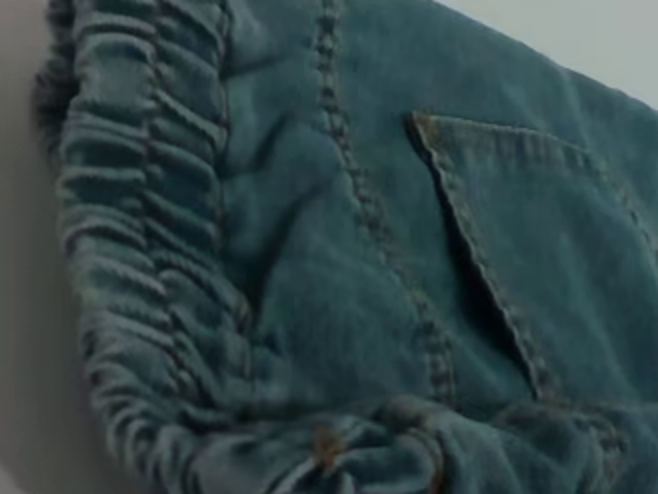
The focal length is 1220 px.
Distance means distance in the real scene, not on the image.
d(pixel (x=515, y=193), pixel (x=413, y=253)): 7 cm.
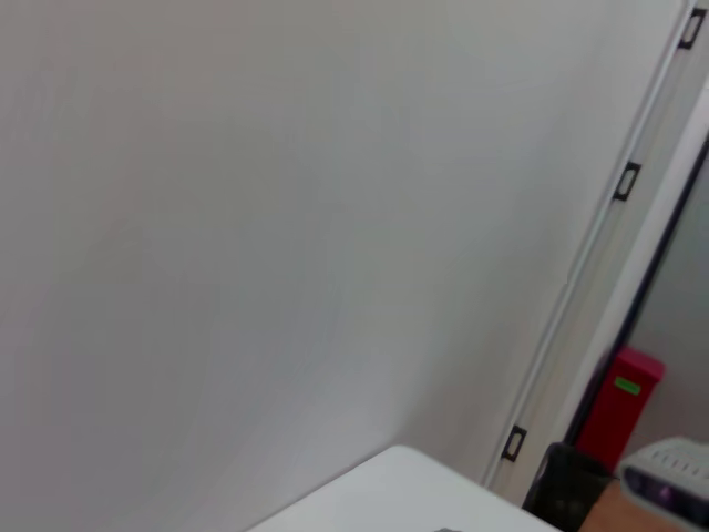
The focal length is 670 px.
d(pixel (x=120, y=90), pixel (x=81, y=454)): 18 cm.
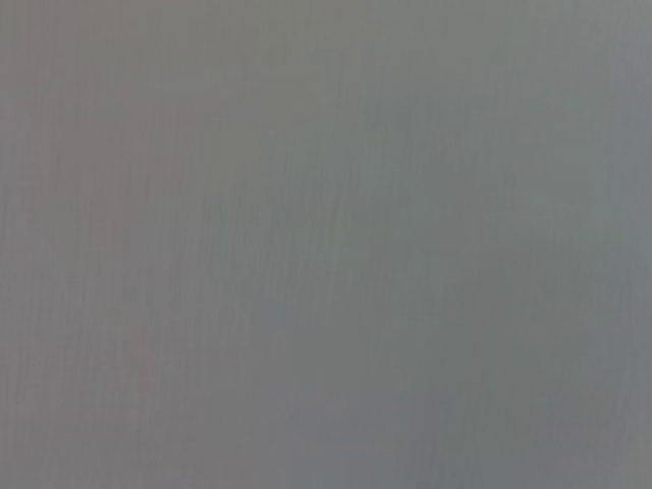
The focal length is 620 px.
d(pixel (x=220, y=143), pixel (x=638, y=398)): 32 cm.
